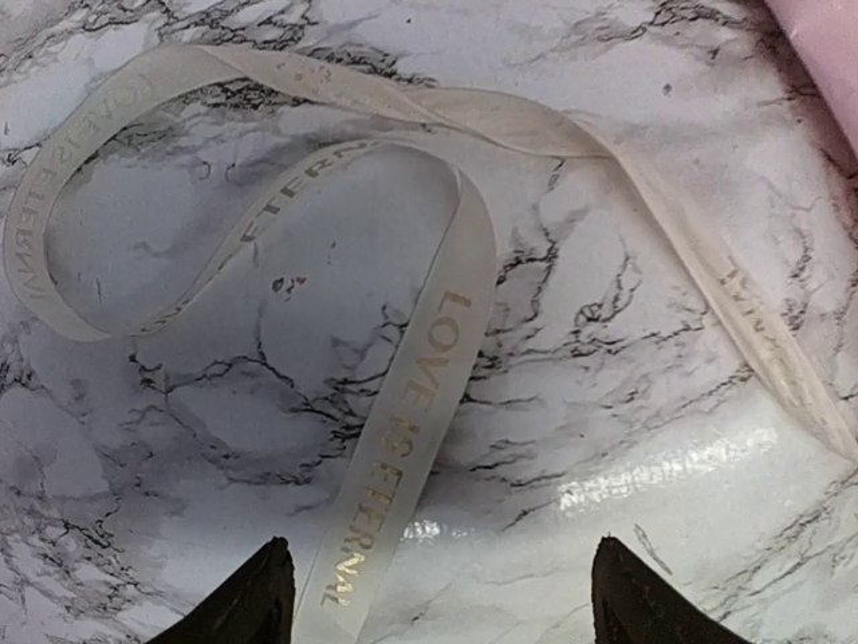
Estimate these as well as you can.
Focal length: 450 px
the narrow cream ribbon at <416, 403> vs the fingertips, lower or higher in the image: higher
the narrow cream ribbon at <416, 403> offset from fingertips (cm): left by 0.7, up by 1.2, forward by 5.0
